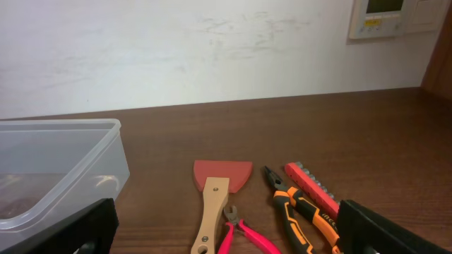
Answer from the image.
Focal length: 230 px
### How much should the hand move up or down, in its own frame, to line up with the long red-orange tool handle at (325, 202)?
0.134 m down

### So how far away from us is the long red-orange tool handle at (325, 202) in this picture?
0.285 m

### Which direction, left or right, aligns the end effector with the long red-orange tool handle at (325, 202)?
Right

